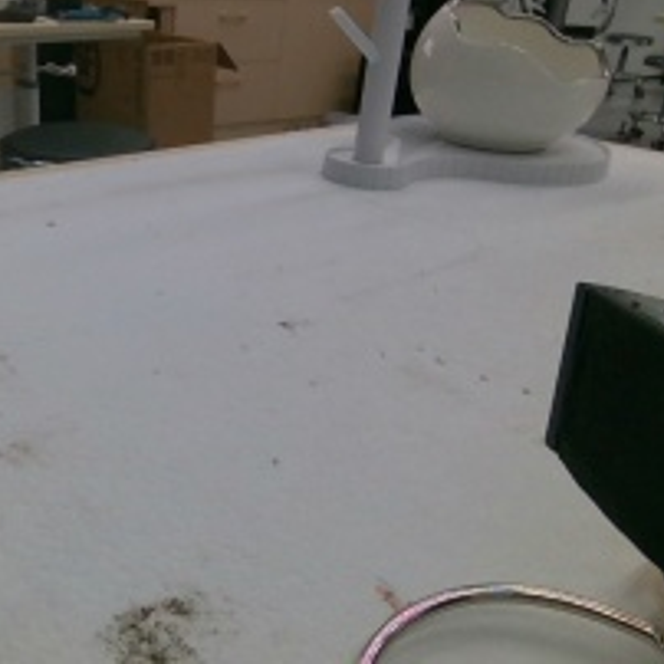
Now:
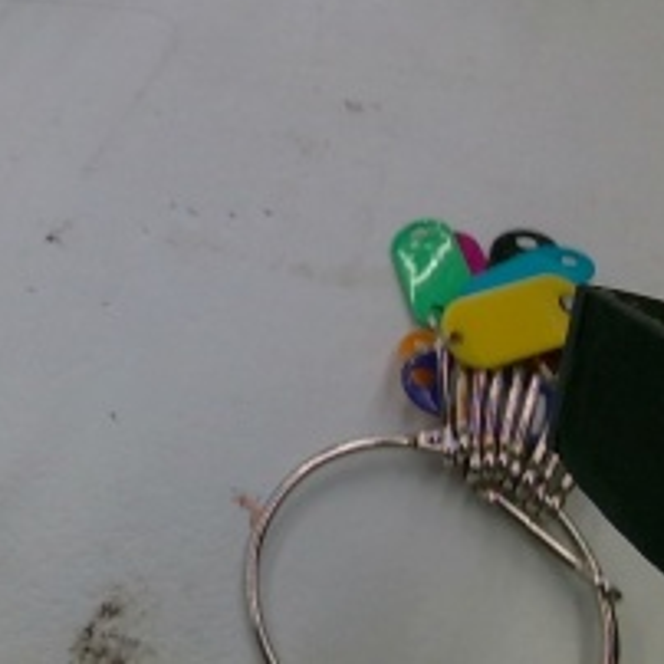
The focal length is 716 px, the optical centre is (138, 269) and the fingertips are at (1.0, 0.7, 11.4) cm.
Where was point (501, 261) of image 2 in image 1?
out of view
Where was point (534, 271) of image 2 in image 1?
out of view
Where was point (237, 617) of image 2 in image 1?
out of view
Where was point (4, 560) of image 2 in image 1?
[97, 511]
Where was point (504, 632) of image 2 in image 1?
out of view
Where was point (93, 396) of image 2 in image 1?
[264, 439]
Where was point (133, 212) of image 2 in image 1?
[376, 337]
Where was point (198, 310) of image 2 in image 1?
[411, 426]
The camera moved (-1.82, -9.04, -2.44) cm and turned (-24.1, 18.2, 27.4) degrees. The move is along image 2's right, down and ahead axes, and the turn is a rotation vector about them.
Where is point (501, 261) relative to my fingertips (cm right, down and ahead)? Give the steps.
In image 1: out of view, so can't triangulate
Depth by eye ≈ 24.4 cm
Right of the camera = (x - centre x) × depth / focal length = (501 - 138) × 24.4 / 716 = 12.4 cm
Down from the camera = (y - centre y) × depth / focal length = (261 - 269) × 24.4 / 716 = -0.3 cm
From the fingertips = (right, down, depth) - fingertips = (12.4, -0.3, 24.4) - (1.0, 0.7, 11.4) = (11.4, -1.0, 13.0) cm
Between the fingers? no
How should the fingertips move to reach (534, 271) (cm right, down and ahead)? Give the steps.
In image 1: out of view, so can't triangulate
Depth by eye ≈ 22.8 cm
Right of the camera = (x - centre x) × depth / focal length = (534 - 138) × 22.8 / 716 = 12.6 cm
Down from the camera = (y - centre y) × depth / focal length = (271 - 269) × 22.8 / 716 = 0.1 cm
From the fingertips = (right, down, depth) - fingertips = (12.6, 0.1, 22.8) - (1.0, 0.7, 11.4) = (11.6, -0.6, 11.4) cm
Between the fingers? no
